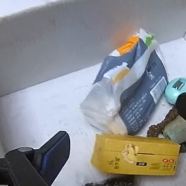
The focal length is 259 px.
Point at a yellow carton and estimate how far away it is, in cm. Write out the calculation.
Location: (136, 155)
Edges: (92, 152), (178, 160)
Span in pixels = √((178 - 92)² + (160 - 152)²) = 86 px
True span ≈ 7.7 cm
Depth = focal length × true span / span in pixels = 259 × 7.7 / 86 = 23.2 cm
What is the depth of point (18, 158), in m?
0.09
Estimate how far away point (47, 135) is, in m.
0.25
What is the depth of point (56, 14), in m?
0.22
